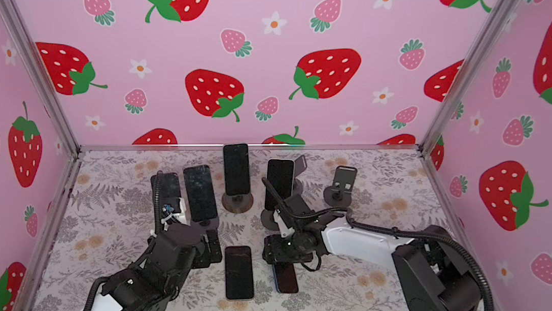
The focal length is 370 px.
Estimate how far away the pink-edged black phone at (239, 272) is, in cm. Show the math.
Endpoints: (239, 245), (239, 299)
Real span ≈ 14.1 cm
Apparent span = 299 - 245 = 54 px
Depth = focal length × real span / apparent span = 370 × 14.1 / 54 = 96.6 cm
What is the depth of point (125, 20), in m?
0.941
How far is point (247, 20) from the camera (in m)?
0.951
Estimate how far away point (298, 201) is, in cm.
79.5
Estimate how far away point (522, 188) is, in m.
0.865
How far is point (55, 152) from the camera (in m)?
1.174
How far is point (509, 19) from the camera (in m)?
0.903
